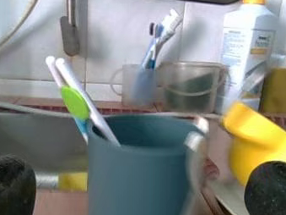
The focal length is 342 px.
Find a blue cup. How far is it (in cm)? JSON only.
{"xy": [142, 185], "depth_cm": 20.8}
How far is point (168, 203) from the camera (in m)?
0.21
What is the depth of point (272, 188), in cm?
8.9
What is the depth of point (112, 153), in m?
0.21
